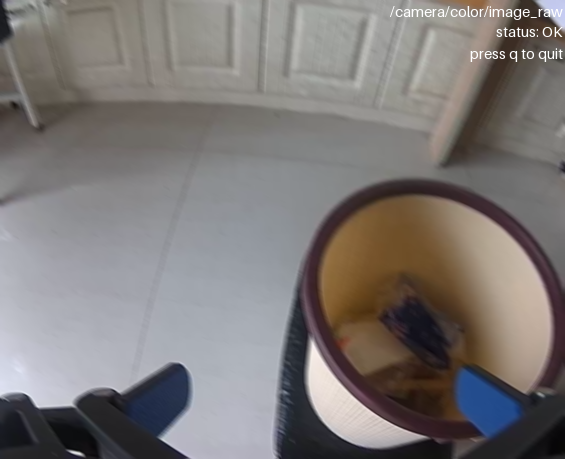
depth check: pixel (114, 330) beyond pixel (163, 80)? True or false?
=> False
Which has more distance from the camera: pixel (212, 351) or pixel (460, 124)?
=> Pixel (460, 124)
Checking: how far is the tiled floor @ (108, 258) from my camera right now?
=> 89.9 centimeters
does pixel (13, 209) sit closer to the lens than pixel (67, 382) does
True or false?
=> False
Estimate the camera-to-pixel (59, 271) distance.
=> 87.2 centimeters
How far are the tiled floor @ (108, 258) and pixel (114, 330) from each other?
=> 18.6 centimeters
